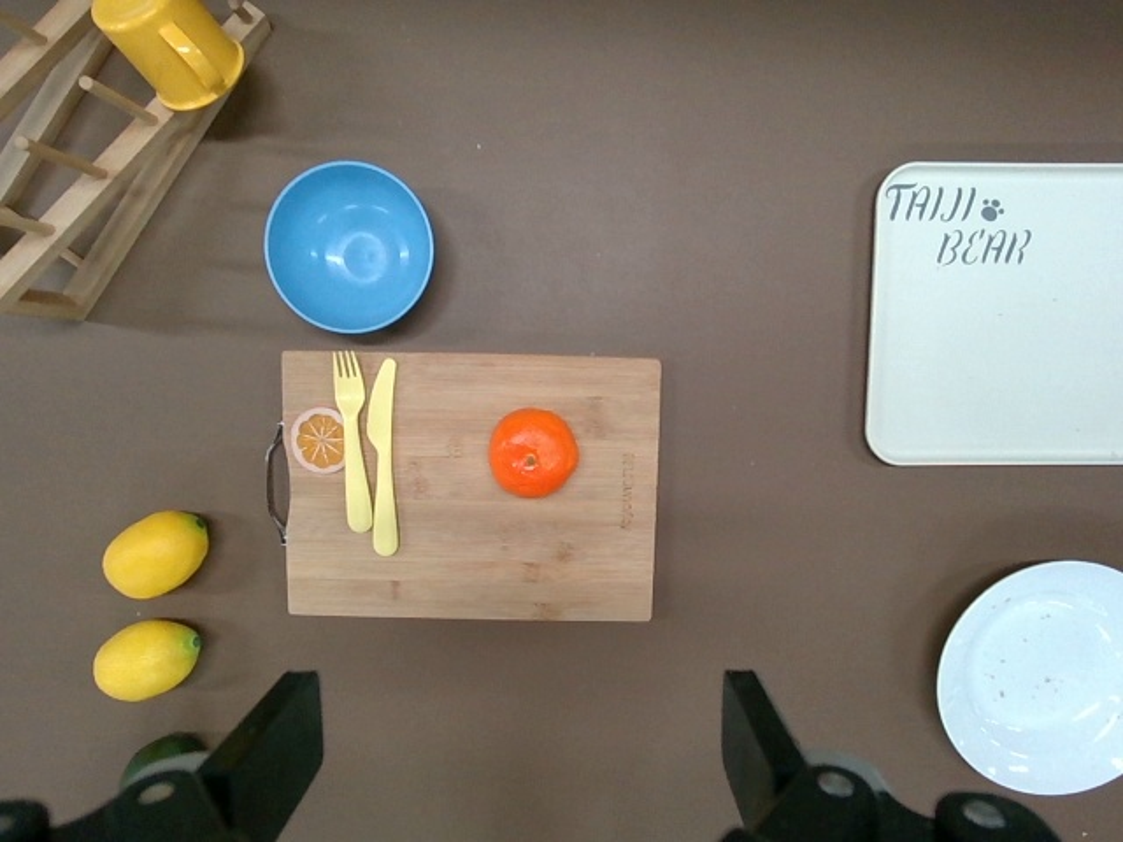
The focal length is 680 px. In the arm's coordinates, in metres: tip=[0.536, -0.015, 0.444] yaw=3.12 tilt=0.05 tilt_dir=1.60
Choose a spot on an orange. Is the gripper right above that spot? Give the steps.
Orange: pixel (532, 451)
Where the gripper would land: (553, 440)
Offset right in the image ≈ -0.016 m
Offset up in the image ≈ -0.008 m
Image right, in the arm's axes = (cos(yaw), sin(yaw)) = (cos(3.12), sin(3.12)) = (-1.000, 0.022)
Image up, in the arm's axes = (-sin(yaw), cos(yaw)) = (-0.022, -1.000)
Move = offset right × image right + offset up × image up = -0.016 × (-1.000, 0.022) + (-0.008) × (-0.022, -1.000) = (0.016, 0.008) m
Target = tip + move = (0.536, -0.015) + (0.016, 0.008) = (0.552, -0.007) m
Length of the move = √(0.016² + 0.008²) = 0.018 m
Lined up (within 0.02 m)? 0.018 < 0.02, so yes
